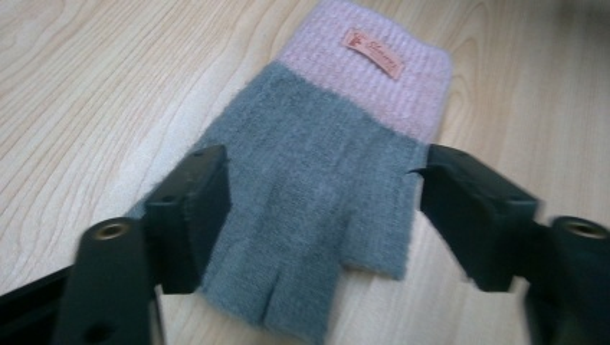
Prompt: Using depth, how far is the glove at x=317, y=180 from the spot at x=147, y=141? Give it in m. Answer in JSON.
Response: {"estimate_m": 0.090}

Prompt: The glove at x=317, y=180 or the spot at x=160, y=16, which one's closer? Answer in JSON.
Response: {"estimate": "glove at x=317, y=180"}

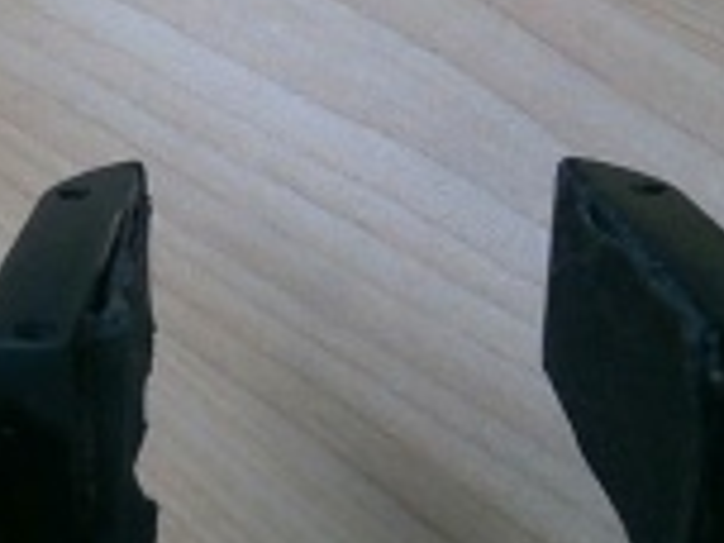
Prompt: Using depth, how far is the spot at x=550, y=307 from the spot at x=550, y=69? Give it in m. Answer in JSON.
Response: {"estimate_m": 0.070}

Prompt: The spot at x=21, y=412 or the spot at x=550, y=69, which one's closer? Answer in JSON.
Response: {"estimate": "spot at x=21, y=412"}

